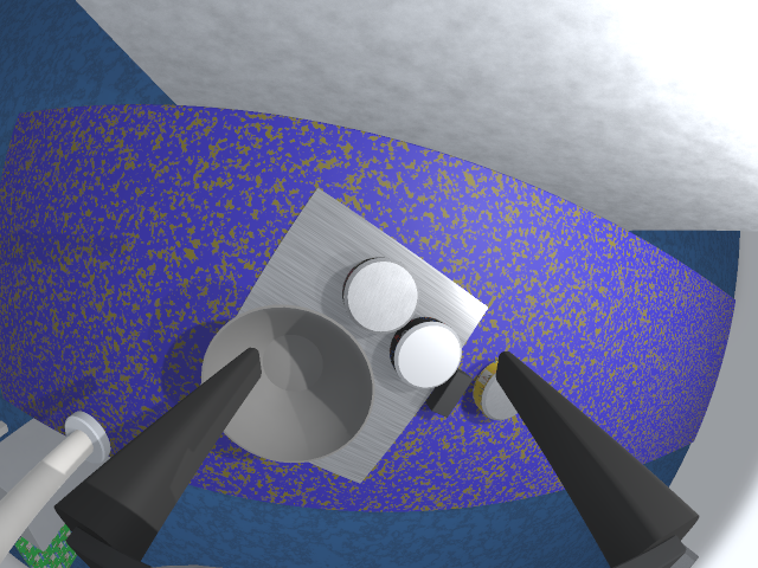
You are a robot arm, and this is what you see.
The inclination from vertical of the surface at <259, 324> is 33 deg.
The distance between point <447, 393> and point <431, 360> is 5.8 cm.
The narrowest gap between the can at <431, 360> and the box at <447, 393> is 0.5 cm.
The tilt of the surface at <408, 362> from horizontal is 0 deg.
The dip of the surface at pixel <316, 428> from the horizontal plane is 60 deg.
